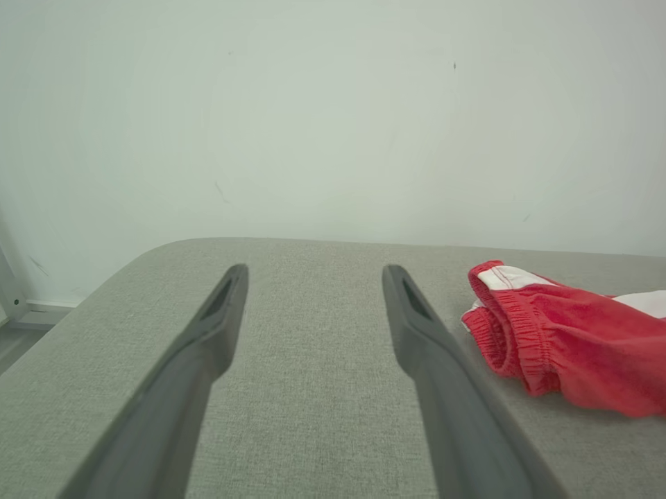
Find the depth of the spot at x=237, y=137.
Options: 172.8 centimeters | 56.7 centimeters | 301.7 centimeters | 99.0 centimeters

56.7 centimeters

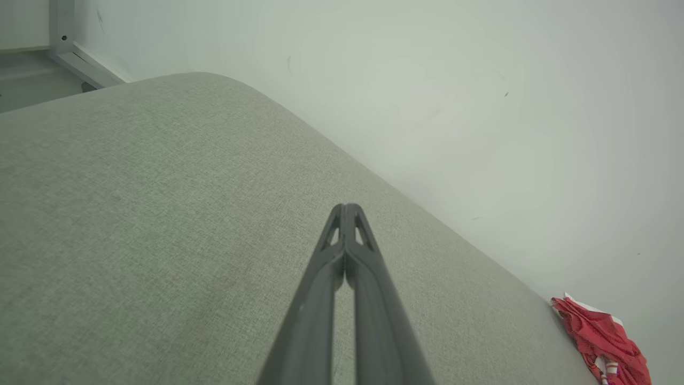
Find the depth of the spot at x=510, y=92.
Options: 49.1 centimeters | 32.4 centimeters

49.1 centimeters

